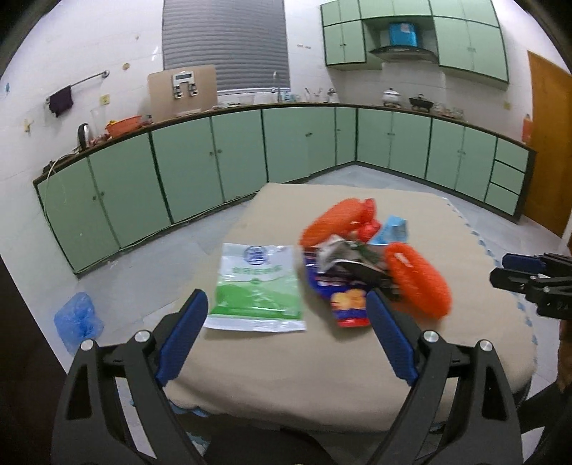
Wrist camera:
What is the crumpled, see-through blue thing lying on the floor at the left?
It looks like a crumpled blue plastic bag.
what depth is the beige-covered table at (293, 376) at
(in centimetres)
21 centimetres
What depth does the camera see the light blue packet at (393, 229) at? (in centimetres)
36 centimetres
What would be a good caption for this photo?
A robot's grippers reach toward assorted items on a beige surface in a kitchen with green cabinets.
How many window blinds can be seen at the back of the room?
Just one.
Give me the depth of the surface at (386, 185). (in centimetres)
203 centimetres
